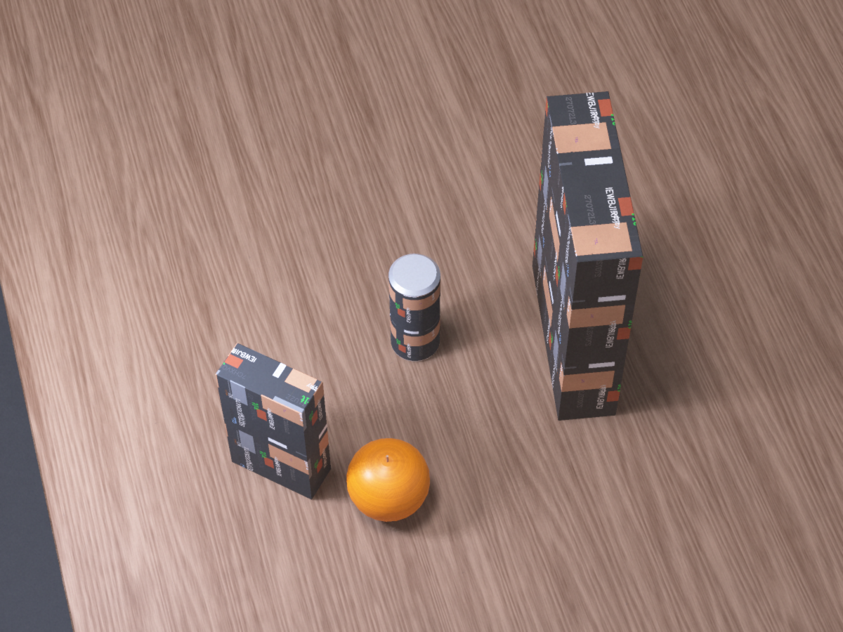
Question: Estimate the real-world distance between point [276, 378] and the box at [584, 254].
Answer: 0.32 meters

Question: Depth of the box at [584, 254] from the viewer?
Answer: 1.67 meters

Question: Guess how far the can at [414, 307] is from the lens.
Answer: 1.86 meters

